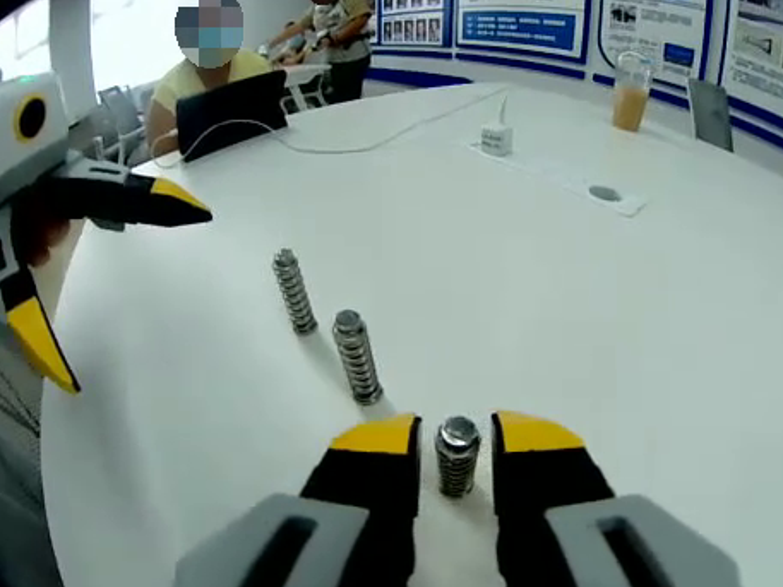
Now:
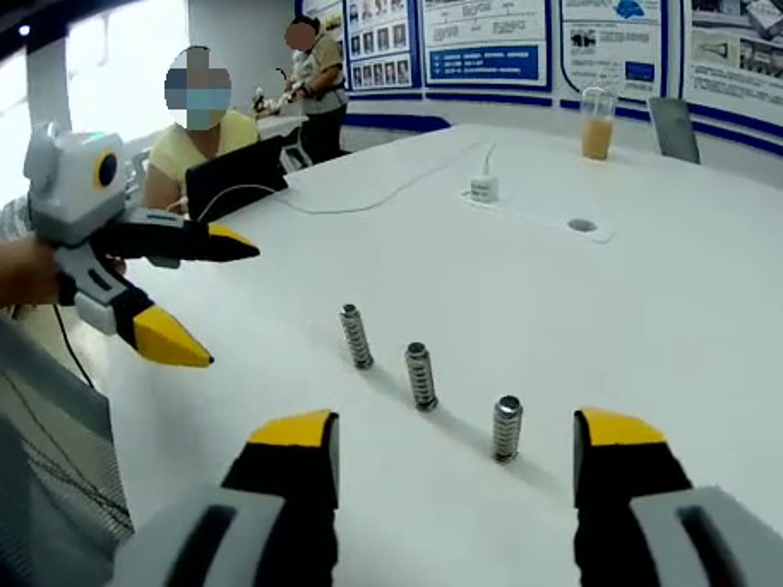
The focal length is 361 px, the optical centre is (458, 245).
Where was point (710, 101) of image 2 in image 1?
[748, 96]
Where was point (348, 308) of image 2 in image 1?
[284, 254]
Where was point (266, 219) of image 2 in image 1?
[254, 157]
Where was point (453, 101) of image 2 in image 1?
[482, 64]
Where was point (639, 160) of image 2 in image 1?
[672, 137]
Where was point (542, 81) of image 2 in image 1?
[576, 52]
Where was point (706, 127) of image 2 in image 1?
[742, 123]
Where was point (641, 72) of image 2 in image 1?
[680, 56]
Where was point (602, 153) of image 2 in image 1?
[633, 124]
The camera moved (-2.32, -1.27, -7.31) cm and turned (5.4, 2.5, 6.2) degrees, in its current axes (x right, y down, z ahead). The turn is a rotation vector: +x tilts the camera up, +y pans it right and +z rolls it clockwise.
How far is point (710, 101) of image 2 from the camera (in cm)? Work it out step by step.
In image 1: (748, 96)
Lens distortion: too large to triangulate
Depth by eye: about 150.0 cm
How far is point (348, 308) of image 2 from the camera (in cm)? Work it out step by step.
In image 1: (284, 254)
Lens distortion: too large to triangulate
Depth by eye: about 25.5 cm
